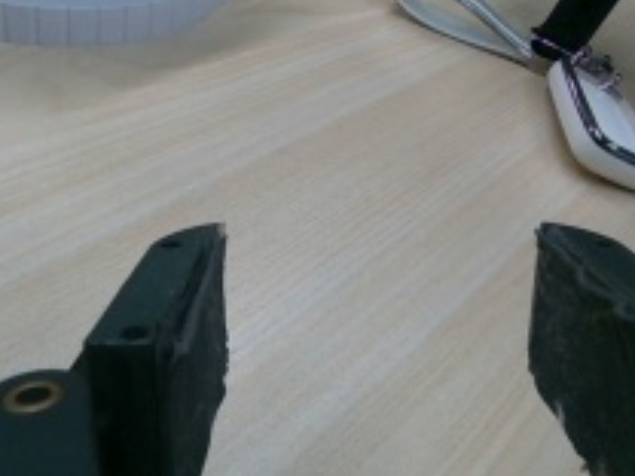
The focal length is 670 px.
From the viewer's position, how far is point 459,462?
169 millimetres

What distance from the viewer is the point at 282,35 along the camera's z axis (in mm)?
277

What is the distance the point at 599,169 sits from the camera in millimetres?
262

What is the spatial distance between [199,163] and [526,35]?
19.0 cm

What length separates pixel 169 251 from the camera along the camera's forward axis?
95 millimetres

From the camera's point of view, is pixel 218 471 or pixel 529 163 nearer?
pixel 218 471

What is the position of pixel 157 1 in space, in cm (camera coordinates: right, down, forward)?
(-5.9, -8.8, 24.5)

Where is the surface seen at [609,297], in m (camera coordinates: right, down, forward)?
(0.035, 0.007, 0.080)

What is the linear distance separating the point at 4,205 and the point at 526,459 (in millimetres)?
157

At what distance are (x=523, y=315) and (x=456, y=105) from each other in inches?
4.18

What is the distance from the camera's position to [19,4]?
0.223 meters

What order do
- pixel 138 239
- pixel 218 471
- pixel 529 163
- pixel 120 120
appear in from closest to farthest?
pixel 218 471, pixel 138 239, pixel 120 120, pixel 529 163

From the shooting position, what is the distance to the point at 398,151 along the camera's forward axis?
246 mm

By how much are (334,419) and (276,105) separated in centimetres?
12.4

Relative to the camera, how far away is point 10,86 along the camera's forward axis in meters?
0.216

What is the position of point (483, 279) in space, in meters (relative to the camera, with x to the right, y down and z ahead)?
(0.054, 0.013, 0.214)

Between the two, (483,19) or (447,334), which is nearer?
(447,334)

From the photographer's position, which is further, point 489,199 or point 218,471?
point 489,199

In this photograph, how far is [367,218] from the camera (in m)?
0.218

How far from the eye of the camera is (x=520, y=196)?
0.247m

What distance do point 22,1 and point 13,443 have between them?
7.98 inches

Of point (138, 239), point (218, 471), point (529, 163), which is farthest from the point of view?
point (529, 163)

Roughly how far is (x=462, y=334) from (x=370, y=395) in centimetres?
3.8
